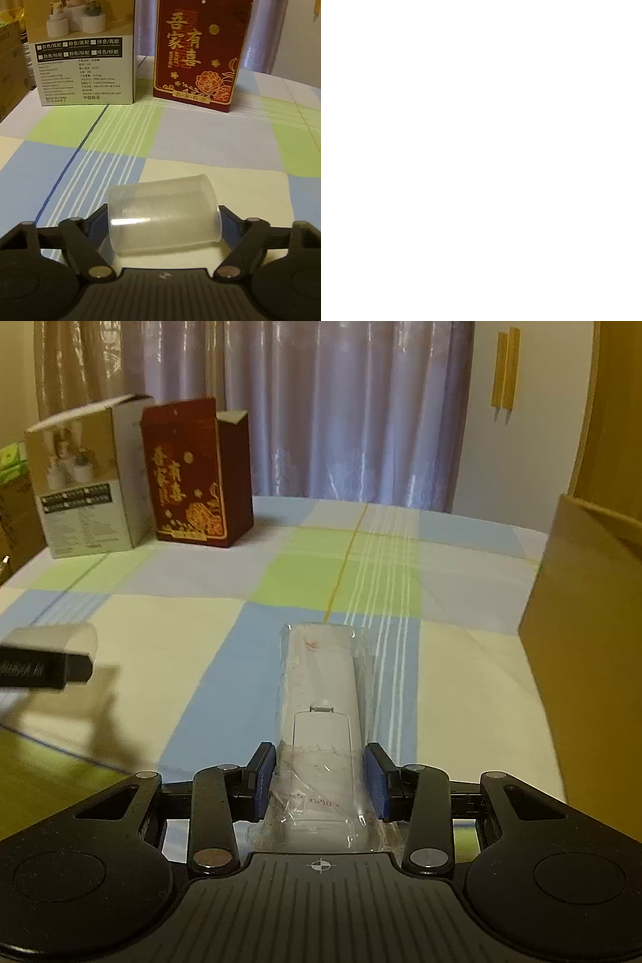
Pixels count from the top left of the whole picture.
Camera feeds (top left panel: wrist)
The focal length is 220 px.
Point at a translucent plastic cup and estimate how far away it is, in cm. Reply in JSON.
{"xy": [163, 218], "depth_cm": 12.8}
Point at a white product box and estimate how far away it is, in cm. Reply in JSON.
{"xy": [80, 41], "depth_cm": 20.9}
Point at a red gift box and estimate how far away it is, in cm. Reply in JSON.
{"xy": [198, 44], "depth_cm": 22.6}
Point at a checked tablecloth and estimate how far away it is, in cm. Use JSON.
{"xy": [198, 144], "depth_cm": 22.9}
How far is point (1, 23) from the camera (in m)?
0.649
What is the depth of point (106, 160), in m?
0.204
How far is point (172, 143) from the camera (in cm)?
22.7
